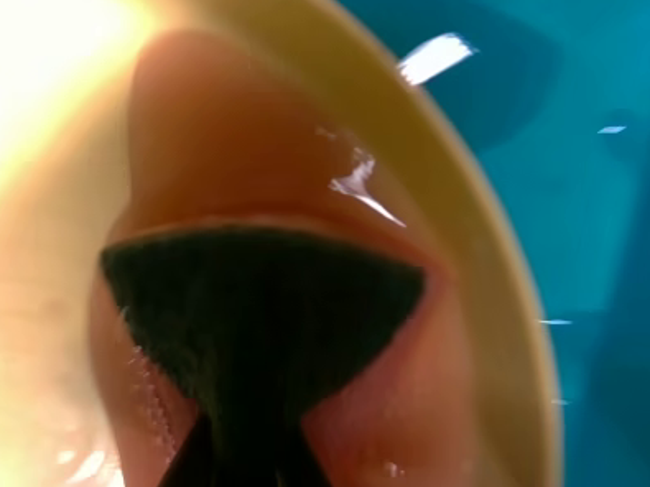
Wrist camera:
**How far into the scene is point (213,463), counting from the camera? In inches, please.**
Approximately 2.9 in.

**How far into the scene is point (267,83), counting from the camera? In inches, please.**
Approximately 3.4 in.

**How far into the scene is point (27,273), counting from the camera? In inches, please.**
Approximately 3.5 in.

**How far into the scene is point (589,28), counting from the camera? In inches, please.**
Approximately 3.6 in.

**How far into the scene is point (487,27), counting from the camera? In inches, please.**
Approximately 3.5 in.

